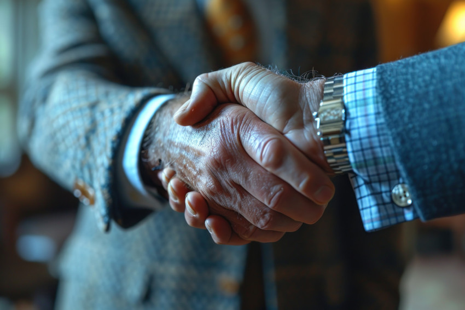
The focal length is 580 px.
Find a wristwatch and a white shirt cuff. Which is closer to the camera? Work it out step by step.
Wristwatch: pixel (333, 125), depth ≈ 37.1 cm
White shirt cuff: pixel (132, 159), depth ≈ 48.6 cm
Depths: 37.1 < 48.6
Closer to the camera: wristwatch
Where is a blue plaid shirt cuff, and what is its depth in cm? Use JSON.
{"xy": [371, 154], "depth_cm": 36.4}
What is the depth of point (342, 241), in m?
0.670
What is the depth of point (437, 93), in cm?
34.1
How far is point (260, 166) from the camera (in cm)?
38.4
